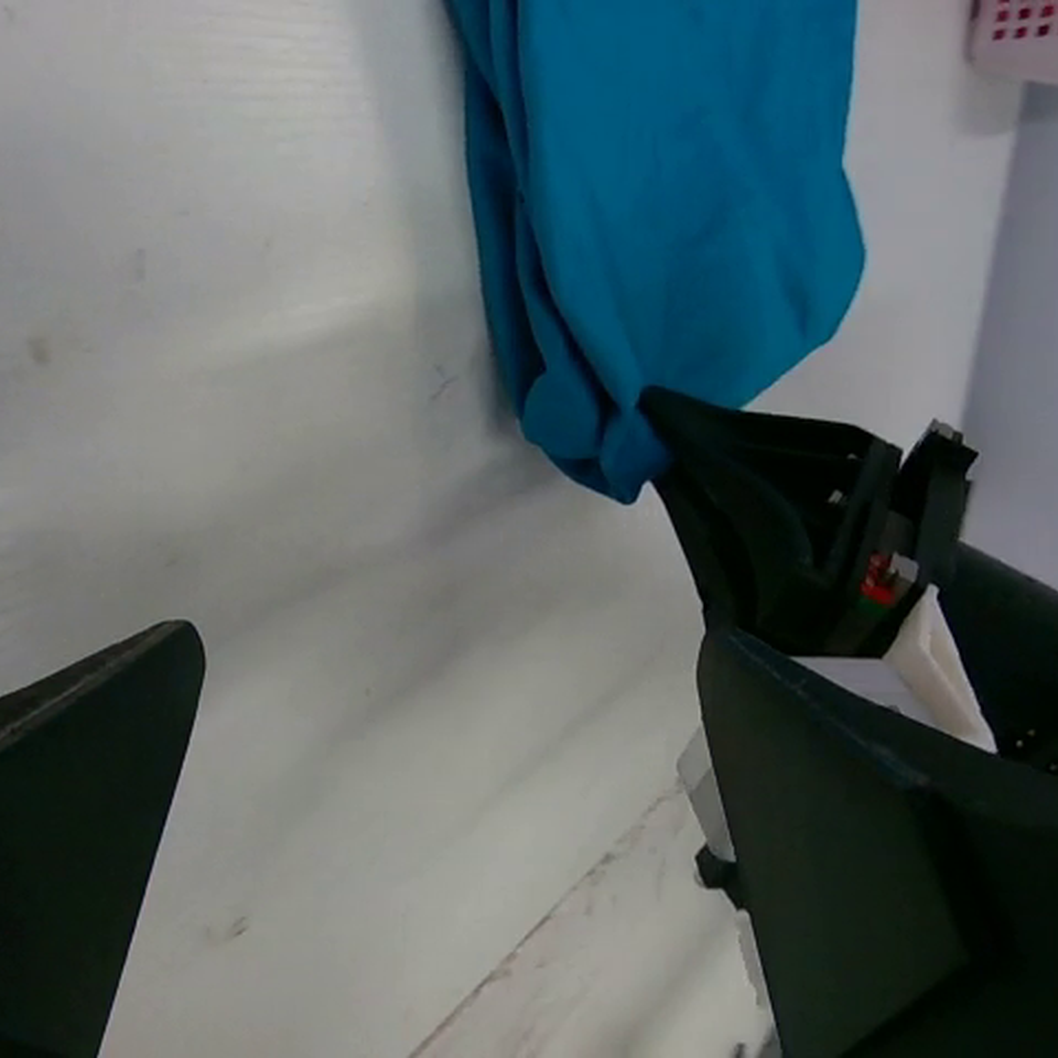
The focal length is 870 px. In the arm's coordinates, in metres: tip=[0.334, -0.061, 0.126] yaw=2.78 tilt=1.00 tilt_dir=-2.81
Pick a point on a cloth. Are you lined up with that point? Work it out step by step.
Cloth: pixel (668, 230)
Where the gripper would land if lowered straight down: (138, 528)
Offset right in the image ~ 0.202 m
Offset up in the image ~ 0.073 m
Image right, in the arm's axes = (cos(yaw), sin(yaw)) = (cos(2.78), sin(2.78)) = (-0.935, 0.354)
Image up, in the arm's axes = (-sin(yaw), cos(yaw)) = (-0.354, -0.935)
Move = offset right * image right + offset up * image up = 0.202 * (-0.935, 0.354) + 0.073 * (-0.354, -0.935) = (-0.215, 0.003) m
Target = tip + move = (0.334, -0.061) + (-0.215, 0.003) = (0.119, -0.058) m
Distance to move = sqrt((-0.215)**2 + 0.003**2) = 0.215 m
Lined up (within 0.02 m)? 0.215 >= 0.02, so no
